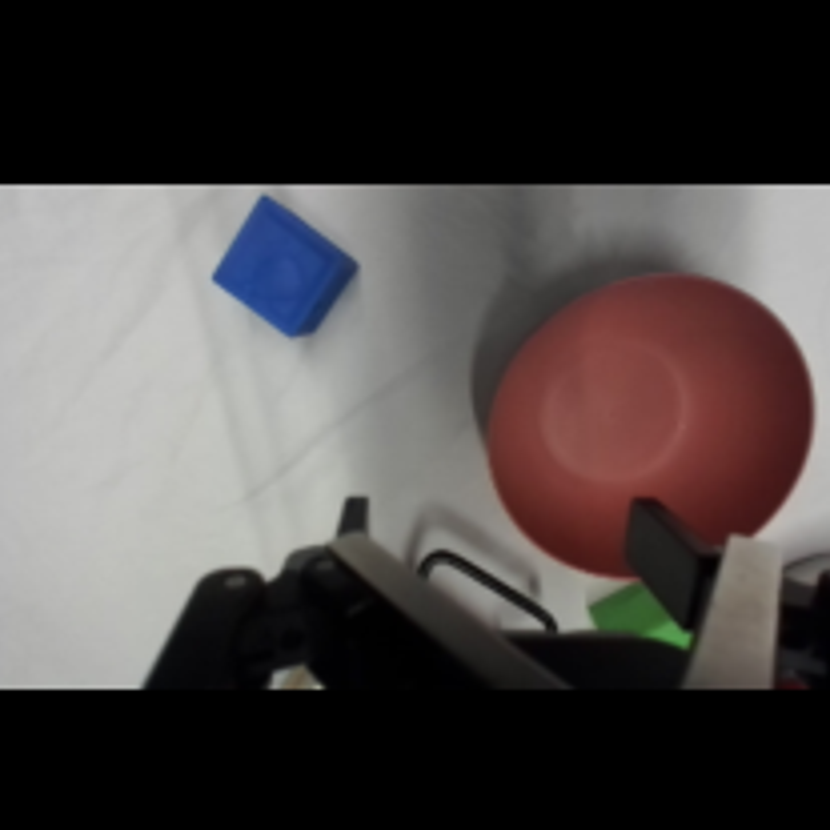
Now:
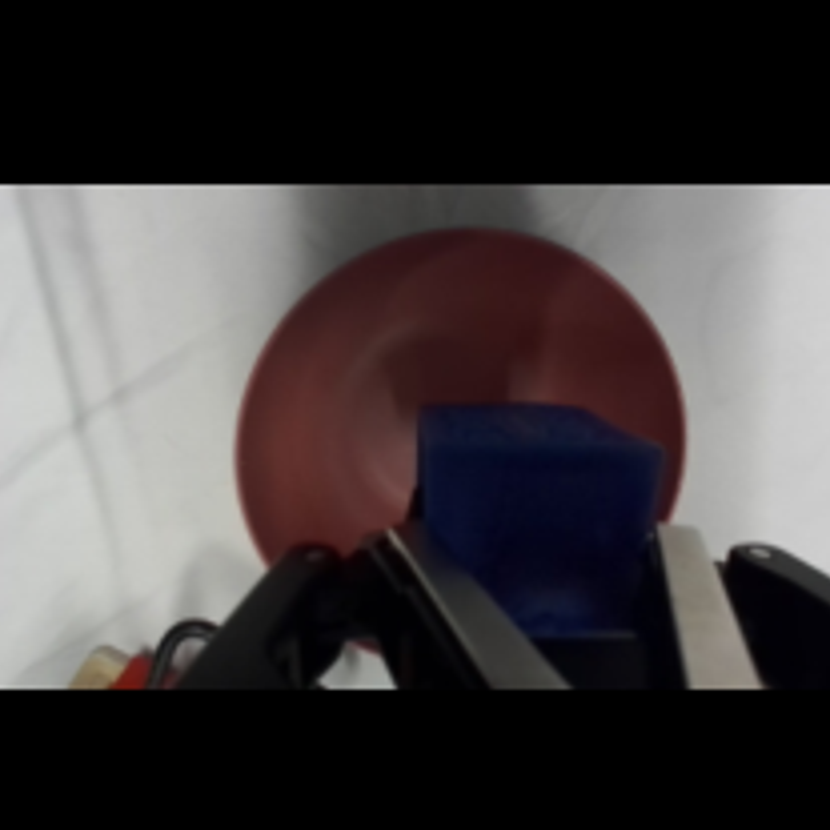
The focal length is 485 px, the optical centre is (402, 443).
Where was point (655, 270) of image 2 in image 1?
[779, 279]
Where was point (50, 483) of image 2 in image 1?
[324, 461]
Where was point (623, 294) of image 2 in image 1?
[762, 307]
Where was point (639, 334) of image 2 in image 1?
[774, 334]
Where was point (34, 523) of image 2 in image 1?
[312, 489]
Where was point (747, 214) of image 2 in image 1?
out of view
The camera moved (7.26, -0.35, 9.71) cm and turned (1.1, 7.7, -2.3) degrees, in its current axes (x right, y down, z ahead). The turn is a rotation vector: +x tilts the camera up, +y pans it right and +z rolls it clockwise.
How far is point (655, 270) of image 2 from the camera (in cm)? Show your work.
Match in image 1: (779, 279)
Lens distortion: small
Corrected for the turn = (779, 279) rotated by (-1.1, -7.7, 2.3) degrees = (687, 316)
Parallax in y = 316 - 270 = 46 px
Pixels from centre = 316 - 443 = -127 px
Depth = (focal length * move down - pixels from centre * move ahead) / parallax = (485 * (-0.35) - (-127) * 9.71) / 46 = (-169.75 - (-1233.17)) / 46 = 1063.42 / 46 = 23.1 cm
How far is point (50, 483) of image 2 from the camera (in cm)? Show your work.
Match in image 1: (324, 461)
Lens distortion: small
Corrected for the turn = (324, 461) rotated by (-1.1, -7.7, 2.3) degrees = (254, 466)
Parallax in x = 254 - 50 = 204 px
Pixels from centre = 254 - 402 = -148 px
Depth = (focal length * move right - pixels from centre * move ahead) / parallax = (485 * 7.26 - (-148) * 9.71) / 204 = (3521.1 - (-1437.08)) / 204 = 4958.18 / 204 = 24.3 cm
